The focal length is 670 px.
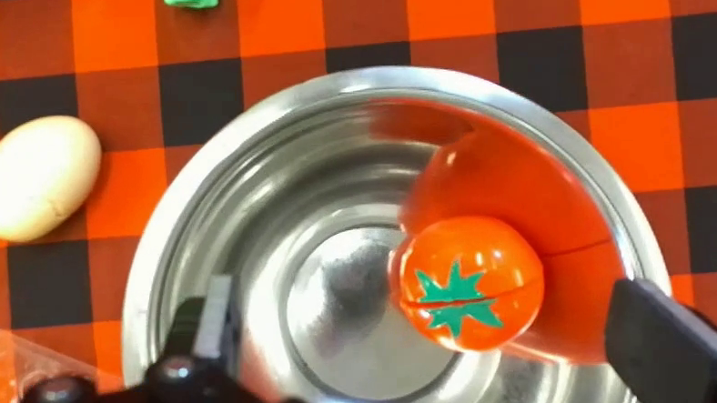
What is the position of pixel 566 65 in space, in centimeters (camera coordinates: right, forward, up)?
(9.7, 32.8, 6.4)

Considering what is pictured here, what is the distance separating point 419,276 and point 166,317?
0.105 m

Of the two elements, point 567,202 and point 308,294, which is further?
point 308,294

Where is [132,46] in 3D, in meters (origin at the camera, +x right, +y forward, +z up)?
(-0.109, 0.316, 0.075)

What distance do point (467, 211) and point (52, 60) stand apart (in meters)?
0.209

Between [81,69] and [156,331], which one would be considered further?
[81,69]

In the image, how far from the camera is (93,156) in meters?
0.292

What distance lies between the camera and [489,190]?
28.4cm

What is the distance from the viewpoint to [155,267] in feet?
0.788

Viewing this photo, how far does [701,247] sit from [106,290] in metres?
0.281

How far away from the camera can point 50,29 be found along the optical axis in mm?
314

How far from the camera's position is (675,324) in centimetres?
14.1

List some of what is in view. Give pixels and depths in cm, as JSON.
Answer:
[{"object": "silver bowl", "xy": [340, 86], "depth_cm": 24.7}, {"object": "lone egg", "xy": [34, 178], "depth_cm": 27.3}, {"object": "fake tomato", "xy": [472, 285], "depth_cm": 27.3}]

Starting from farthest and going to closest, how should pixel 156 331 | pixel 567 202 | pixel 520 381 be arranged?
1. pixel 520 381
2. pixel 567 202
3. pixel 156 331

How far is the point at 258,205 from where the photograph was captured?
274 millimetres

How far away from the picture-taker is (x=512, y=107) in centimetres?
25.0

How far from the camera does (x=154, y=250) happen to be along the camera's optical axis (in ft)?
0.789

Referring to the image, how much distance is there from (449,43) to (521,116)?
8.8cm
